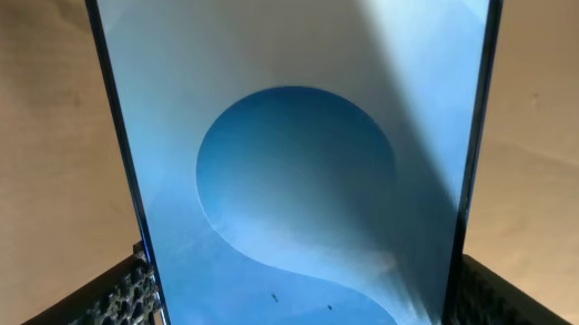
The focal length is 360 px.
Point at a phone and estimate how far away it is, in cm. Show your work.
Location: (295, 57)
Opposite edges: (120, 145), (478, 145)
Span in the image = 478 - 120 = 358 px
True span ~ 7.8 cm
Depth = focal length * true span / span in the image = 360 * 7.8 / 358 = 7.8 cm
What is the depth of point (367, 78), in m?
0.072
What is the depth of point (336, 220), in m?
0.085
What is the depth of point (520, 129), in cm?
81.6
